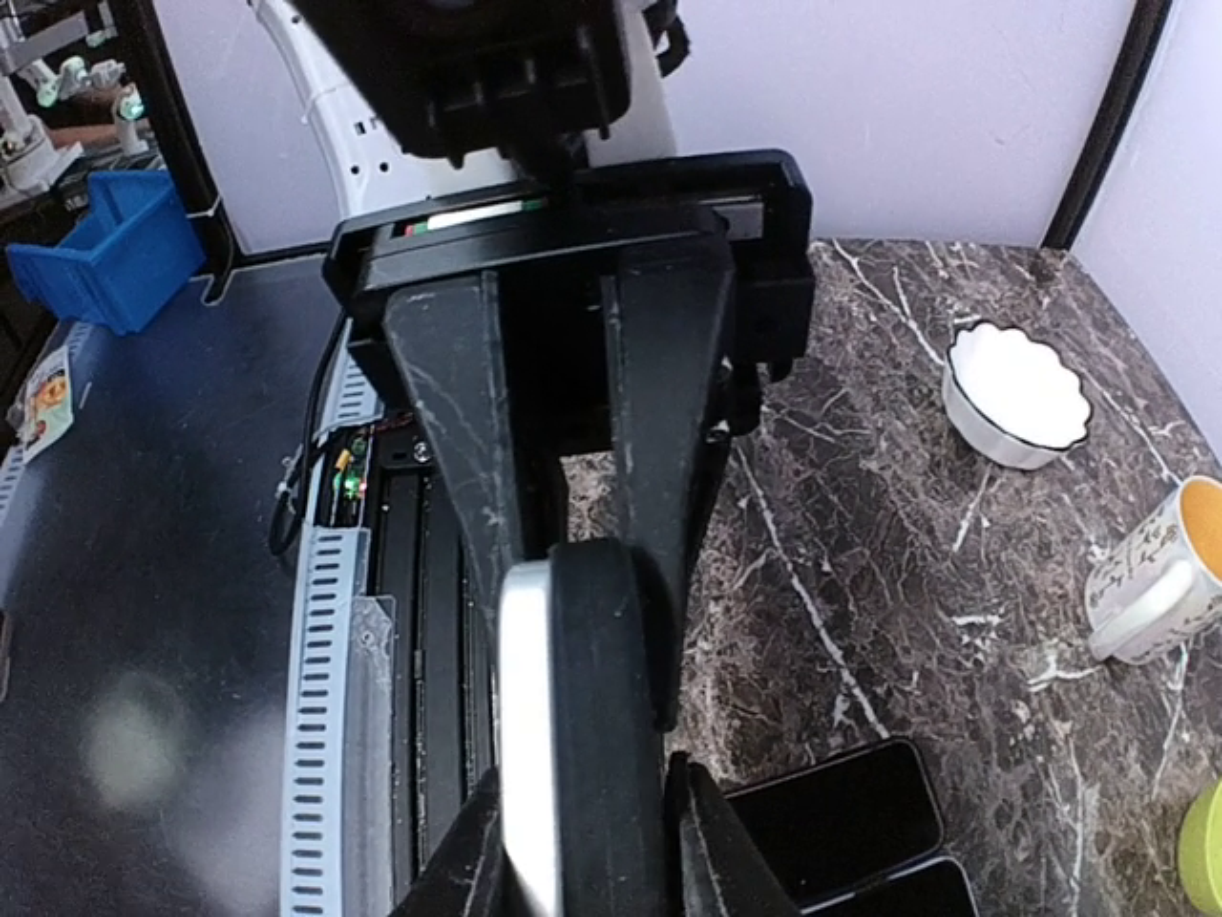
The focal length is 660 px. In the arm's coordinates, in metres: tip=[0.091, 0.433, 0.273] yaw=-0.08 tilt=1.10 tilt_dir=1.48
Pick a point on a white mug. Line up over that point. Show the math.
White mug: at (1156, 591)
Going straight down, the gripper lands at: (596, 792)
Offset right in the picture ≈ 0.326 m
Offset up in the picture ≈ 0.090 m
Picture right, in the arm's axes = (cos(yaw), sin(yaw)) = (cos(-0.08), sin(-0.08)) = (0.997, -0.080)
Picture up, in the arm's axes = (-sin(yaw), cos(yaw)) = (0.080, 0.997)
Move = offset right · picture right + offset up · picture up = 0.326 · (0.997, -0.080) + 0.090 · (0.080, 0.997) = (0.332, 0.064) m
New position = tip + move = (0.091, 0.433) + (0.332, 0.064) = (0.423, 0.497) m
Length of the move = √(0.332² + 0.064²) = 0.338 m
Lined up already (within 0.02 m)? 0.338 ≥ 0.02, so no
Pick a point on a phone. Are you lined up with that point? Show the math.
Phone: at (837, 826)
Going straight down, the gripper lands at: (596, 792)
Offset right in the picture ≈ 0.135 m
Offset up in the picture ≈ 0.009 m (as if seen from straight overhead; perspective puts the point's pixel below the landing spot)
Picture right, in the arm's axes = (cos(yaw), sin(yaw)) = (cos(-0.08), sin(-0.08)) = (0.997, -0.080)
Picture up, in the arm's axes = (-sin(yaw), cos(yaw)) = (0.080, 0.997)
Move = offset right · picture right + offset up · picture up = 0.135 · (0.997, -0.080) + 0.009 · (0.080, 0.997) = (0.135, -0.002) m
New position = tip + move = (0.091, 0.433) + (0.135, -0.002) = (0.226, 0.431) m
Length of the move = √(0.135² + (-0.002)²) = 0.135 m
Lined up (within 0.02 m)? 0.135 ≥ 0.02, so no
